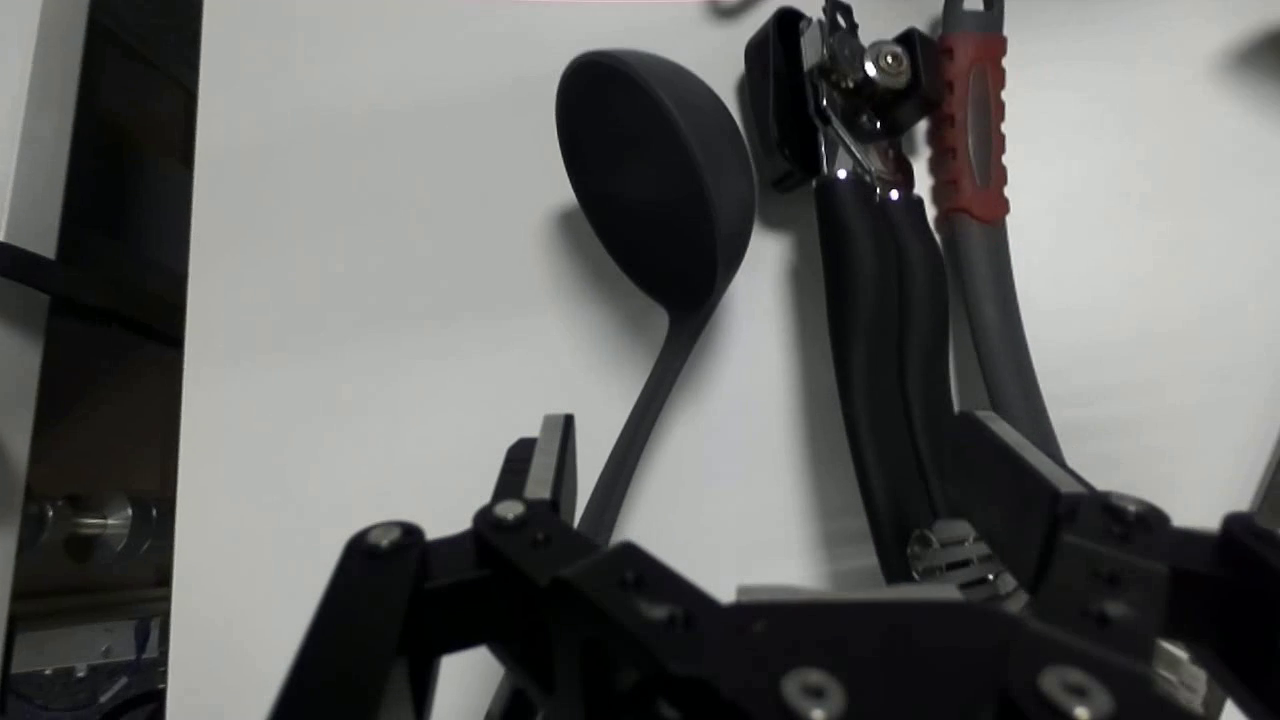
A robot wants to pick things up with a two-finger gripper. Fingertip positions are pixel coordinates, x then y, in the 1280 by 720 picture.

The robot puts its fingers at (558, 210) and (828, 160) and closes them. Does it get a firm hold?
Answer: Yes

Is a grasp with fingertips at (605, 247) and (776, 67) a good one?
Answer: Yes

